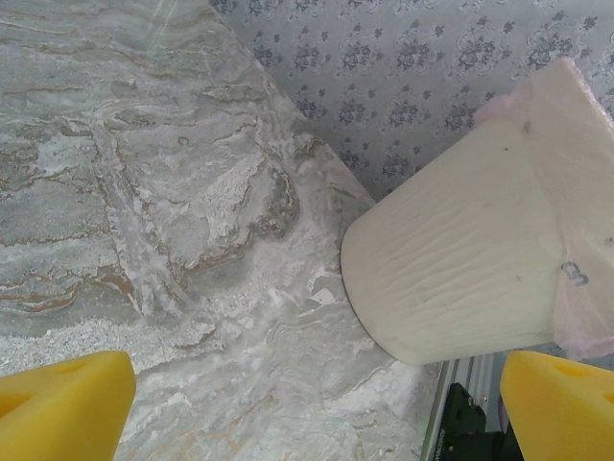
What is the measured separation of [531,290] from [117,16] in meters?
0.521

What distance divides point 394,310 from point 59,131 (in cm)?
36.7

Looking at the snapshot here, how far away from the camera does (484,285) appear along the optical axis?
1.121ft

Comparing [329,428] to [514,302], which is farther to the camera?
[329,428]

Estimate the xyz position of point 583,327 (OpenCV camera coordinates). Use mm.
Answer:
(230, 82, 315)

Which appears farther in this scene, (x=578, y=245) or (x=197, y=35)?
(x=197, y=35)

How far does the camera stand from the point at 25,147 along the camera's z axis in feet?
0.985

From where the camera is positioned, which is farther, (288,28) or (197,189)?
(288,28)

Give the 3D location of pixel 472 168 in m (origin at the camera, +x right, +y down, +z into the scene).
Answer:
(0.148, -0.057, 0.345)

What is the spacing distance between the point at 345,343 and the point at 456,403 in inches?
7.41

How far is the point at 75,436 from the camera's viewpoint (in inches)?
2.86

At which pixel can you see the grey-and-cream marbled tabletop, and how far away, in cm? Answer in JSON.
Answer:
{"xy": [144, 192], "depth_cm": 35.0}

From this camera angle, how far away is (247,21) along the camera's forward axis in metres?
0.632

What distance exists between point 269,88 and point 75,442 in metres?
0.551

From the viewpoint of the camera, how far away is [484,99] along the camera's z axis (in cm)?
53.2

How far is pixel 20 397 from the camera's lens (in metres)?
0.070

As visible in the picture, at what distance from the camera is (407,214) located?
0.403m

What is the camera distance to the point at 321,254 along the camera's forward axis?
1.533 ft
